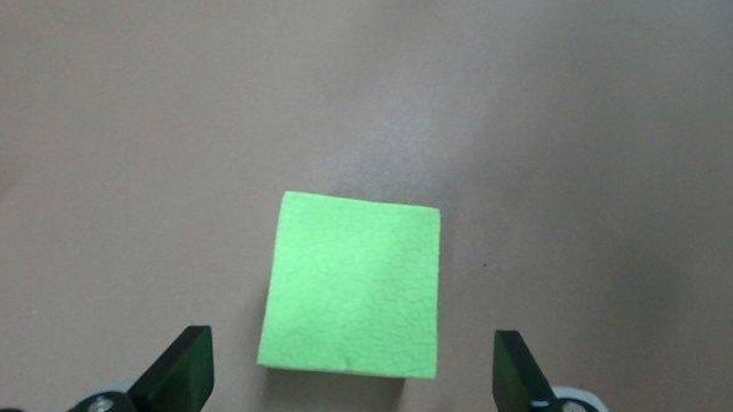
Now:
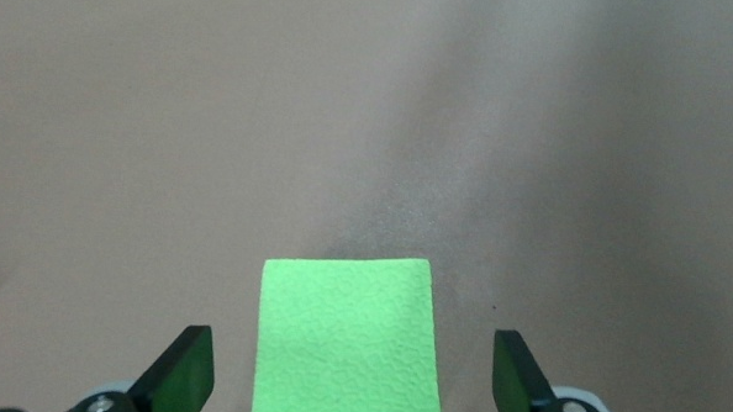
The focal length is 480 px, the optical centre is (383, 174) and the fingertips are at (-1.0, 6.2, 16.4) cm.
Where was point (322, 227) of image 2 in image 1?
[330, 171]
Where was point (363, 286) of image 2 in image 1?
[376, 226]
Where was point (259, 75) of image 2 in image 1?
[280, 13]
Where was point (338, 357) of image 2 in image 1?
[347, 288]
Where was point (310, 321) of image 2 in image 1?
[324, 252]
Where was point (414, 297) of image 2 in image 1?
[422, 242]
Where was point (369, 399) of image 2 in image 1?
[373, 328]
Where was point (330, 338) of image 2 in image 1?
[341, 270]
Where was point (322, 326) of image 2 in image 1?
[335, 258]
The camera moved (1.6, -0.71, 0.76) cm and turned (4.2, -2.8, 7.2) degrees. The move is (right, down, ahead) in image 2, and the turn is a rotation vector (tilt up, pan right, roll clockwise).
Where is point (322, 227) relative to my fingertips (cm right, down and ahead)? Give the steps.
Same point in image 1: (330, 171)
Lens distortion: small
Without the rotation = (330, 171) rotated by (-4.2, 2.8, -7.2) degrees = (356, 211)
Parallax in x = 356 − 322 = 34 px
Pixels from centre = 356 − 383 = -27 px
Depth = (focal length × move right − pixels from centre × move ahead) ÷ parallax = (480 × 1.6 − (-27) × 0.76) ÷ 34 = (768 − (-20.52)) ÷ 34 = 788.52 ÷ 34 = 23.2 cm
Right of the camera = (x − centre x) × depth ÷ focal length = (322 − 383) × 23.2 ÷ 480 = -2.9 cm
Down from the camera = (y − centre y) × depth ÷ focal length = (227 − 174) × 23.2 ÷ 480 = 2.6 cm
Offset = (right, down, depth) − fingertips = (-2.9, 2.6, 23.2) − (-1.0, 6.2, 16.4) = (-1.9, -3.6, 6.8) cm
Is that point where the fingertips would close? no
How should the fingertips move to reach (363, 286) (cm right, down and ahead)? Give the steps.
Same point in image 1: (376, 226)
Lens distortion: small
Without the rotation = (376, 226) rotated by (-4.2, 2.8, -7.2) degrees = (408, 261)
Parallax in x = 408 − 363 = 45 px
Pixels from centre = 408 − 383 = 25 px
Depth = (focal length × move right − pixels from centre × move ahead) ÷ parallax = (480 × 1.6 − 25 × 0.76) ÷ 45 = (768 − 19) ÷ 45 = 749 ÷ 45 = 16.6 cm
Right of the camera = (x − centre x) × depth ÷ focal length = (363 − 383) × 16.6 ÷ 480 = -0.7 cm
Down from the camera = (y − centre y) × depth ÷ focal length = (286 − 174) × 16.6 ÷ 480 = 3.9 cm
Offset = (right, down, depth) − fingertips = (-0.7, 3.9, 16.6) − (-1.0, 6.2, 16.4) = (0.3, -2.3, 0.2) cm
Is that point where the fingertips would close? no
